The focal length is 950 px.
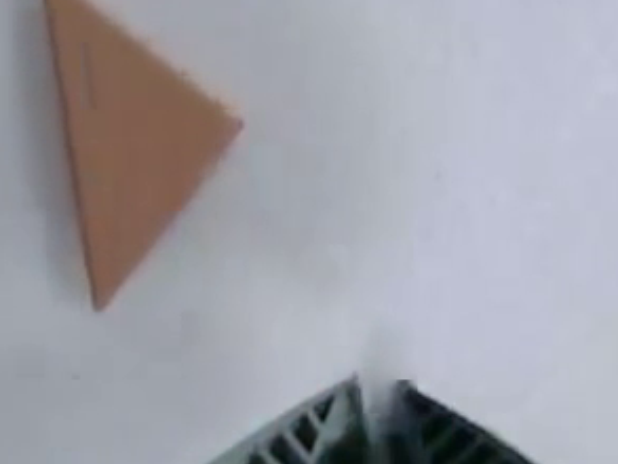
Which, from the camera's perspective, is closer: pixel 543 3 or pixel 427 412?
pixel 427 412

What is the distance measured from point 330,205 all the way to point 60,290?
42 millimetres

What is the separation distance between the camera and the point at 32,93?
0.475 ft

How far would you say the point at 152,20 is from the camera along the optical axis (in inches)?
5.69

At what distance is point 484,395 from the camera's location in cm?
14.8

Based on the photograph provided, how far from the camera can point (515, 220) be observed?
5.80 inches

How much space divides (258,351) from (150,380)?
0.054ft

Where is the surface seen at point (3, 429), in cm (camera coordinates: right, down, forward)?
(-4.5, 2.9, 14.7)

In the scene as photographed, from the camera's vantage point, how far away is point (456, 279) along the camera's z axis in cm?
14.7

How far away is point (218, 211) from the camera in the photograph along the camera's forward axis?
5.76 inches

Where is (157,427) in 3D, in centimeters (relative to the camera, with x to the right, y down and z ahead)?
(-2.3, 3.0, 14.8)

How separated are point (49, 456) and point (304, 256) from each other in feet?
0.158

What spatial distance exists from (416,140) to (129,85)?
0.140 feet

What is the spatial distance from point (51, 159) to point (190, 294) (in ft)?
0.092

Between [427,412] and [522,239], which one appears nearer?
[427,412]

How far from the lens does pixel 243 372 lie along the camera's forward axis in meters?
0.148

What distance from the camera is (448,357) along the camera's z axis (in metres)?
0.148

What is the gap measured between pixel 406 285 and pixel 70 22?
6.2 cm

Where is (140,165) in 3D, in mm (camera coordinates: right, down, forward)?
(-24, -9, 139)

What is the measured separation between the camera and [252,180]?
14.6 centimetres
